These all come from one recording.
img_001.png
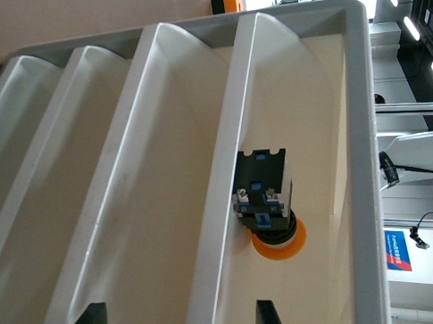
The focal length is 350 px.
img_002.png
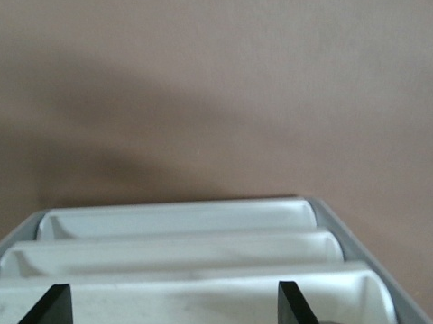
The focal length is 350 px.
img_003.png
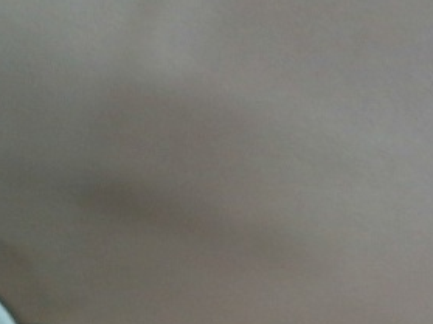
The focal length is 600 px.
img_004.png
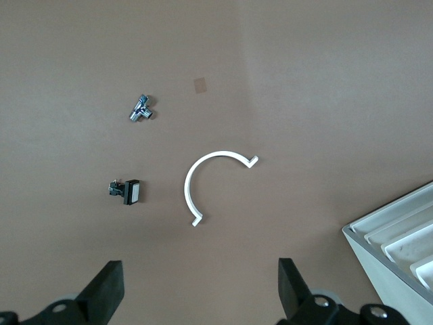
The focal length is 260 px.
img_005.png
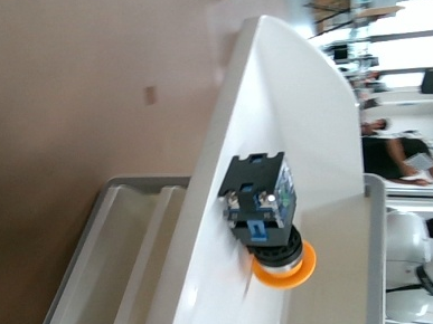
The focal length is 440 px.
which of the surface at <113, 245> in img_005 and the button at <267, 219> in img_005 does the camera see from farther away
The surface at <113, 245> in img_005
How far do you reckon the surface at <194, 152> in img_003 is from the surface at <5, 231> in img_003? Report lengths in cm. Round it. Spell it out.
Fourteen centimetres
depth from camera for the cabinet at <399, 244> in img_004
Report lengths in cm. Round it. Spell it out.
Forty-one centimetres
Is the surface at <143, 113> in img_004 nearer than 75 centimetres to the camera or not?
Yep
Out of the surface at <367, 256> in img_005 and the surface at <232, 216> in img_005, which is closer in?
The surface at <232, 216> in img_005
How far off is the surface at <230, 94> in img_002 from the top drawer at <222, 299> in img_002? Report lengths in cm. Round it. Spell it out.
Nineteen centimetres
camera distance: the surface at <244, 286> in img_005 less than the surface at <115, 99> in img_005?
Yep
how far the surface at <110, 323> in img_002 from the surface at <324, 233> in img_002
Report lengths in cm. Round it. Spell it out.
Seventeen centimetres
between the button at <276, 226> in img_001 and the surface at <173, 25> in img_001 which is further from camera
The surface at <173, 25> in img_001
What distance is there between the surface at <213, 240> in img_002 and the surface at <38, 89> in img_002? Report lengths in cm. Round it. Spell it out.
Twenty-one centimetres
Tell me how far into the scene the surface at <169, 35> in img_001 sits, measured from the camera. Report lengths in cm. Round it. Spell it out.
Twenty-four centimetres
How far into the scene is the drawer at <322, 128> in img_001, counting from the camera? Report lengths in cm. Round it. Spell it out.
Twenty-five centimetres
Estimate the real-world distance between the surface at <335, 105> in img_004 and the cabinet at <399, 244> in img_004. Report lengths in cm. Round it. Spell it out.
Twenty-eight centimetres
